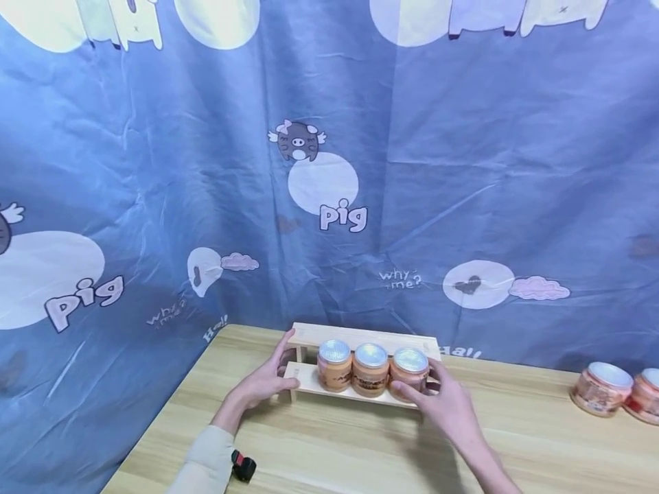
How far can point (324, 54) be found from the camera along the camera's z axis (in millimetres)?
500

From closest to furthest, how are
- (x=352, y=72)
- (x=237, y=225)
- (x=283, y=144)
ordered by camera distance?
(x=352, y=72)
(x=283, y=144)
(x=237, y=225)

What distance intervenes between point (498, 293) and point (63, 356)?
75.1 centimetres

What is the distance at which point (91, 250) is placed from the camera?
348mm

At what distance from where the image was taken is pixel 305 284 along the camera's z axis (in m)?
0.750

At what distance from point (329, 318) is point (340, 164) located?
423mm

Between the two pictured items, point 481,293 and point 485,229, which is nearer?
point 485,229

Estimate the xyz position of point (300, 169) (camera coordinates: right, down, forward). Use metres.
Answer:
(-0.055, -0.165, 0.605)

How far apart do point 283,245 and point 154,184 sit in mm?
298

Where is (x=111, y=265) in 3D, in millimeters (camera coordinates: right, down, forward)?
(-283, 27, 382)

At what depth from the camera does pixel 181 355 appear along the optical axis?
0.672 meters

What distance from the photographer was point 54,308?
1.150 ft

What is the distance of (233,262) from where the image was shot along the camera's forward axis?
72.5 cm

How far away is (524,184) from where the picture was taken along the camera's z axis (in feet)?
1.860

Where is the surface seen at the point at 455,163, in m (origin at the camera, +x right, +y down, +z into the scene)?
(0.209, -0.157, 0.566)

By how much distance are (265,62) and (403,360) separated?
61.2 cm

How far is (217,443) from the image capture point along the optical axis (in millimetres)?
477

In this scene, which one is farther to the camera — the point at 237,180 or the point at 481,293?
the point at 481,293

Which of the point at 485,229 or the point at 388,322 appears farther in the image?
the point at 388,322

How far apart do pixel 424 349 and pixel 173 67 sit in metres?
0.707

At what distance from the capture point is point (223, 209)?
2.126 feet

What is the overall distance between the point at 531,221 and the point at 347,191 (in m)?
0.317

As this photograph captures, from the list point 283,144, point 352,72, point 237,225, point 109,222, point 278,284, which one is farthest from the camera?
point 278,284
